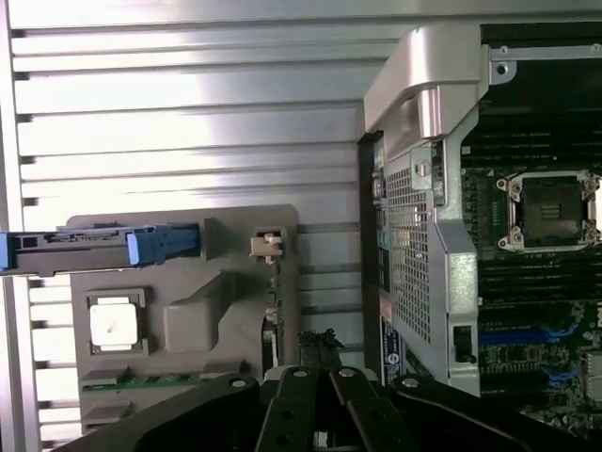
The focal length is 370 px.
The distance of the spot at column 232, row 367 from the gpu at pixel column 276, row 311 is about 10.3 cm.
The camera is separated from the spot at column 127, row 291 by 34.0 cm.
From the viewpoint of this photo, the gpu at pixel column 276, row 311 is 28.4 cm away.
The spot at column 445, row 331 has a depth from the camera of 20.0 cm.
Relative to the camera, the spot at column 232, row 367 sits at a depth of 34.7 cm.
